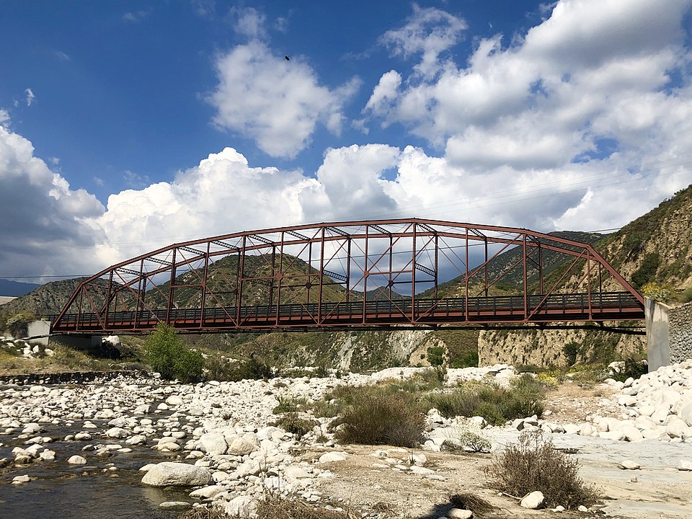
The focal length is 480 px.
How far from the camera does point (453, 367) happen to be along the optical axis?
62.8 meters

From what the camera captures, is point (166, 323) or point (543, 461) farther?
point (166, 323)

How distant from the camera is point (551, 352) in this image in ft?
186

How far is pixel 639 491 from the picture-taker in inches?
331

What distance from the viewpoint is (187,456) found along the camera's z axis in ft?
43.1

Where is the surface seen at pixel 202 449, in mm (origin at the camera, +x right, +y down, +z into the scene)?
(-4221, 5575, 14211)

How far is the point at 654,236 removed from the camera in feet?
185

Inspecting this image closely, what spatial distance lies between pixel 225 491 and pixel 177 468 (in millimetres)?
1657

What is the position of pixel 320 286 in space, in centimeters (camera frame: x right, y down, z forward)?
(-258, 273, 4891)

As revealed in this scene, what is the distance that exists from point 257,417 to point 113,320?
43226 mm

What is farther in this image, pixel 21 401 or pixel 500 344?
pixel 500 344

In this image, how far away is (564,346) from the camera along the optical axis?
178 ft

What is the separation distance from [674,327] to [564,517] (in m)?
23.1

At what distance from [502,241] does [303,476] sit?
124 ft

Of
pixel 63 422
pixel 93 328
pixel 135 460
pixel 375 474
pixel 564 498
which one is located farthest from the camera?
pixel 93 328

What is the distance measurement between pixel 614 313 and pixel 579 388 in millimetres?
14724

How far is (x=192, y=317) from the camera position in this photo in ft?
184

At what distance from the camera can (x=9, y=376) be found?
1331 inches

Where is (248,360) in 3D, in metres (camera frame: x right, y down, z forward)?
(-10.84, 11.24, 53.72)

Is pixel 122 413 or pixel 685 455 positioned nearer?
pixel 685 455

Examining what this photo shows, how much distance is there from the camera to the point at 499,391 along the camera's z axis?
2269 centimetres

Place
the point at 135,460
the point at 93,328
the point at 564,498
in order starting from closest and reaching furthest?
the point at 564,498 → the point at 135,460 → the point at 93,328

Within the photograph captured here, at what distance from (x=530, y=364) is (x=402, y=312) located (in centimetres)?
2321
